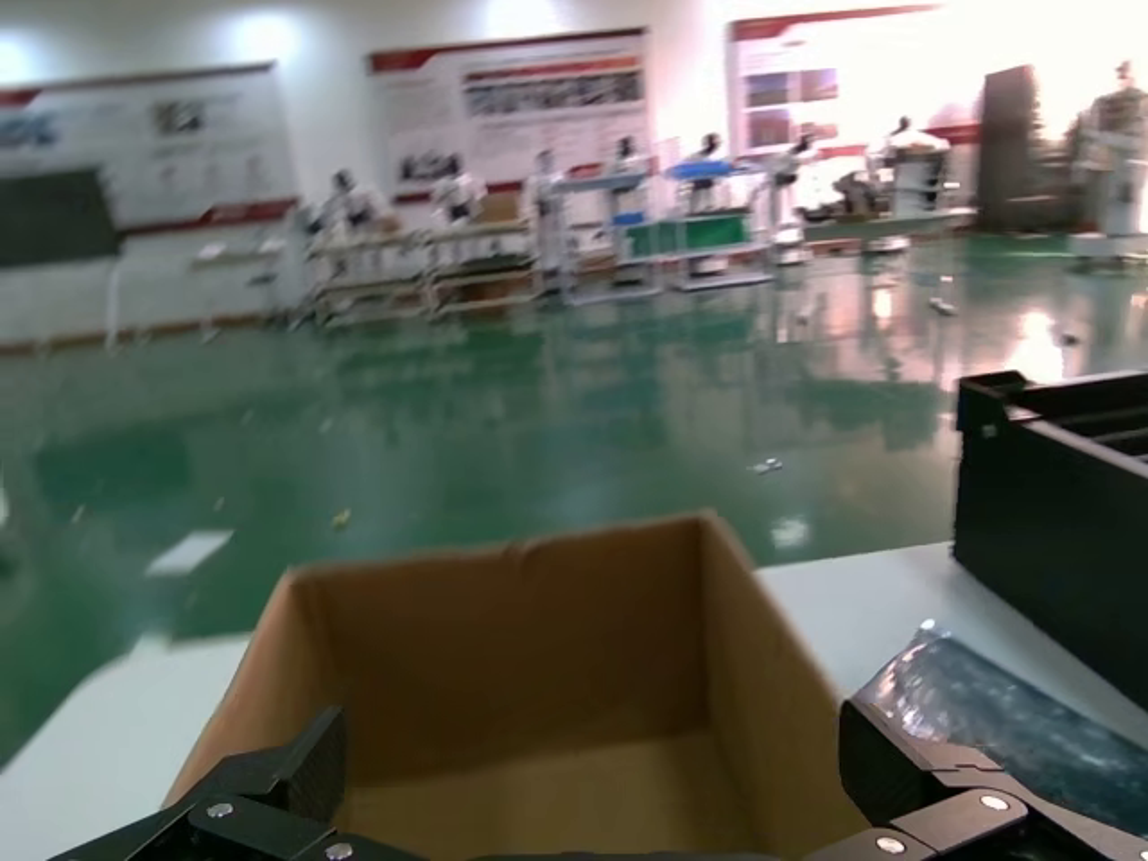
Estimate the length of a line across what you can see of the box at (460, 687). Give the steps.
Real size ≈ 26.0 cm
Endpoints: (230, 687), (833, 687)
Size in the image = 833 − 230 = 603 px
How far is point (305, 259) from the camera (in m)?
6.51
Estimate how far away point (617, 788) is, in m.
0.41
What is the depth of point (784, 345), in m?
4.67
